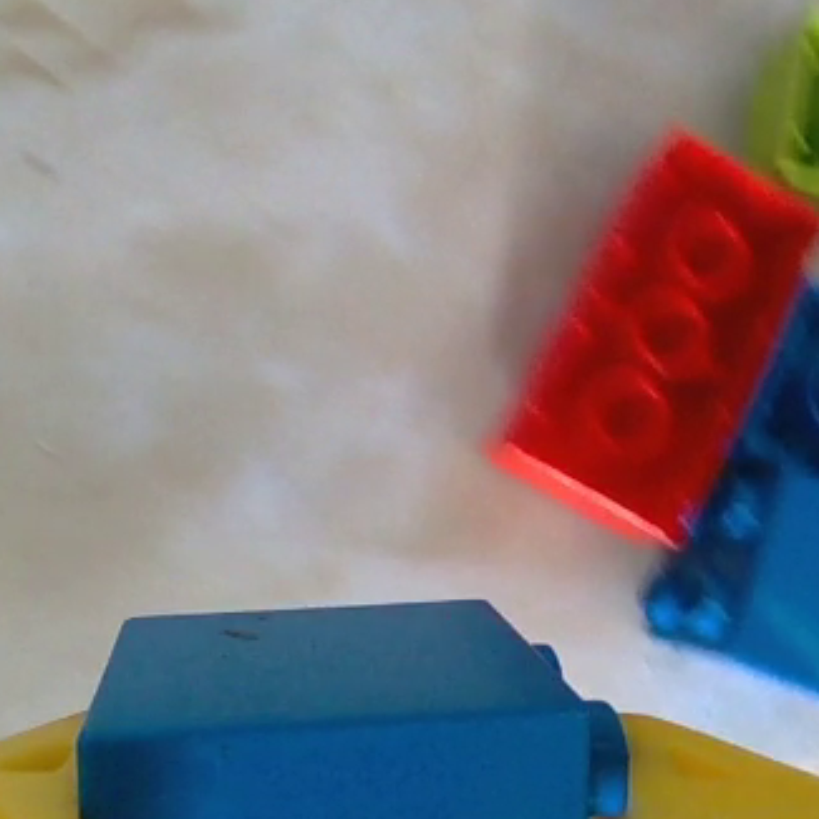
What's the camera depth reading for the small blue brick at (x=805, y=580)? [mm] Leave out the unit.
=> 153
How wide should I open the fingers to get around the red curved lego at (x=626, y=424)? [mm] Leave out the unit.
=> 34
Whats the length of the red curved lego at (x=626, y=424)
[mm] Leave out the unit.
=> 66
What distance is the red curved lego at (x=626, y=424) from the camera at? [mm] Leave out the unit.
=> 164
